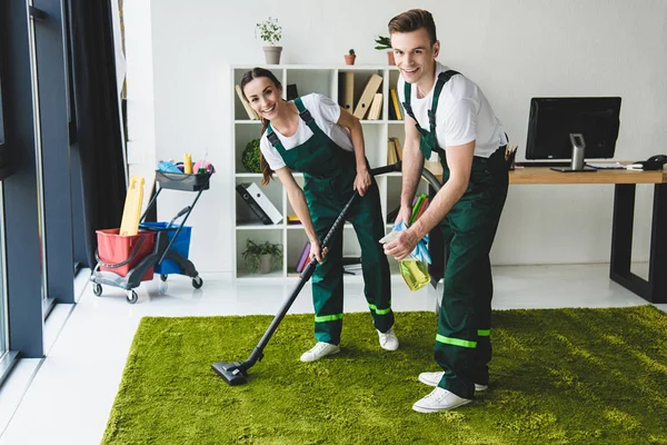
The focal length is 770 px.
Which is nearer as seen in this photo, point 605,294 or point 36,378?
point 36,378

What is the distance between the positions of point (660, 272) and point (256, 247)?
2.58 m

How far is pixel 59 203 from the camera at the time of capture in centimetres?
436

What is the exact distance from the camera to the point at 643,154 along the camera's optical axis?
5559 mm

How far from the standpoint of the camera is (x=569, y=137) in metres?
4.62

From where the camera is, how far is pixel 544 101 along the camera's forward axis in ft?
15.0

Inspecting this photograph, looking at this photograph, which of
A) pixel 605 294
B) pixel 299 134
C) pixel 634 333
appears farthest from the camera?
pixel 605 294

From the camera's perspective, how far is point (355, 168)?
136 inches

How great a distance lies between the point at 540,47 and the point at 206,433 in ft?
12.4

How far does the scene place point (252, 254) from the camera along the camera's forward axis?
207 inches

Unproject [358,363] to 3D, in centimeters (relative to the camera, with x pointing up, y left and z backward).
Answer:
(-64, -11, -349)

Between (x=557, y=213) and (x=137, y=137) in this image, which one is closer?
(x=557, y=213)

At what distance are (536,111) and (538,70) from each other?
3.15ft

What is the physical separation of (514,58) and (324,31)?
1343 mm

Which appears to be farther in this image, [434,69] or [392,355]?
[392,355]

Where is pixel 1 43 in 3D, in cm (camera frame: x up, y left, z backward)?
(77, 143, -331)

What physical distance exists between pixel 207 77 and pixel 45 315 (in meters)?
1.91

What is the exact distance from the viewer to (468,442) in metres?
2.72

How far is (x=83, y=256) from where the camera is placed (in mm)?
5316

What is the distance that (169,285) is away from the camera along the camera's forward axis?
493 centimetres

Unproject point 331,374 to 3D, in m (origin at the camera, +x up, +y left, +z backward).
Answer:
(-0.66, 0.01, -3.36)

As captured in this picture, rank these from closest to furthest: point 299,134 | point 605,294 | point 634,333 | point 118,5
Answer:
1. point 299,134
2. point 634,333
3. point 605,294
4. point 118,5

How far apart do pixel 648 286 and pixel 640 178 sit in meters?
0.67
